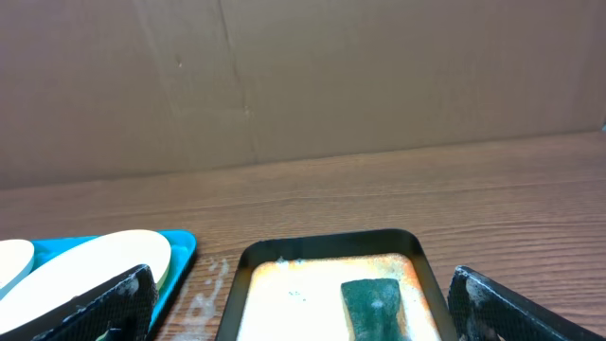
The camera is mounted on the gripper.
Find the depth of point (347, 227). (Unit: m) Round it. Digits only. 0.42
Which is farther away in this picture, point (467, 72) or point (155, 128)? point (155, 128)
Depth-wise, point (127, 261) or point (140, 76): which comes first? point (127, 261)
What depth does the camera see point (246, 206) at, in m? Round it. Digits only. 0.51
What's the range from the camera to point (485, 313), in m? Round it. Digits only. 0.08
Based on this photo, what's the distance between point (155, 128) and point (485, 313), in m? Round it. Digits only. 0.68
